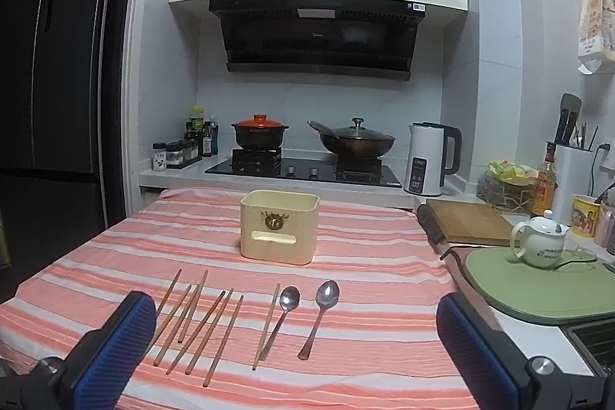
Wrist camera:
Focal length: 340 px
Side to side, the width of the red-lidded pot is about 8.1 inches.
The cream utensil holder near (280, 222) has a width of 6.4 inches.
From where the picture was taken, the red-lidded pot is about 55.2 inches away.
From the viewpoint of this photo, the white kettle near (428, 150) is 42.4 inches away.
